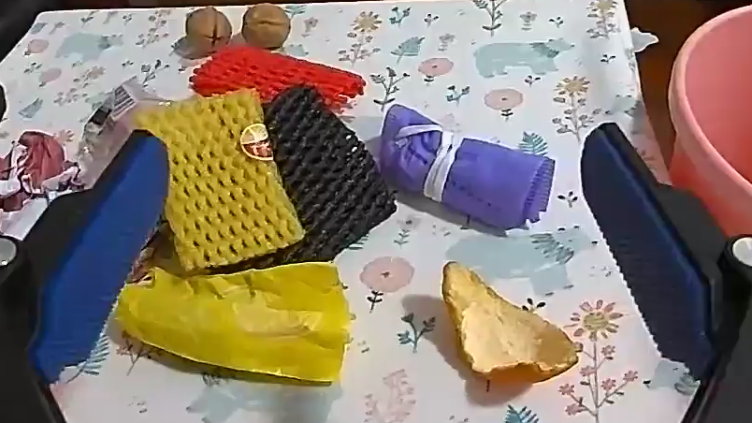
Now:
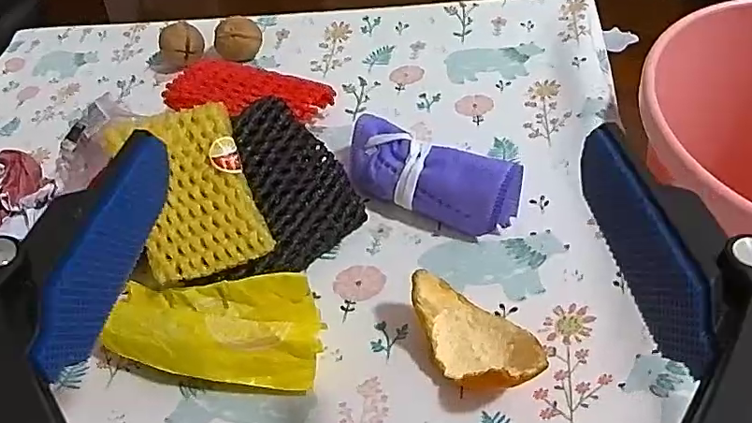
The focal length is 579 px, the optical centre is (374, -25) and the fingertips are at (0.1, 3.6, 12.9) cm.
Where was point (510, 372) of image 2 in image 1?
[540, 366]
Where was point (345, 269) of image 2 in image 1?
[373, 259]
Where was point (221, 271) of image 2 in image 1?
[249, 259]
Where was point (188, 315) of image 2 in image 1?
[214, 303]
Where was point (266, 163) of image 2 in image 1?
[296, 151]
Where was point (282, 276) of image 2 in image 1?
[311, 265]
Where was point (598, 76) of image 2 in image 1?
[626, 74]
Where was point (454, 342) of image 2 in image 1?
[482, 335]
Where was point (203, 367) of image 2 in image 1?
[228, 355]
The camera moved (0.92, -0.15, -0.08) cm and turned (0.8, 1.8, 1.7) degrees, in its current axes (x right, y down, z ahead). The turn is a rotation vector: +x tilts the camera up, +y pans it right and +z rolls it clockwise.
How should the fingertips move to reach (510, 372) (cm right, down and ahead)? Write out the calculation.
In image 1: (540, 366)
Lens distortion: too large to triangulate
Estimated depth ≈ 15.5 cm
Right of the camera ≈ 4.5 cm
Down from the camera ≈ 13.2 cm
From the fingertips = (right, down, depth) - fingertips = (4.5, 13.2, 15.5) - (0.1, 3.6, 12.9) = (4.4, 9.6, 2.6) cm
Between the fingers? no
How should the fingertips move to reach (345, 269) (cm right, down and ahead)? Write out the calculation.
In image 1: (373, 259)
Lens distortion: too large to triangulate
Estimated depth ≈ 24.4 cm
Right of the camera ≈ -1.4 cm
Down from the camera ≈ 13.6 cm
From the fingertips = (right, down, depth) - fingertips = (-1.4, 13.6, 24.4) - (0.1, 3.6, 12.9) = (-1.5, 10.0, 11.5) cm
Between the fingers? no
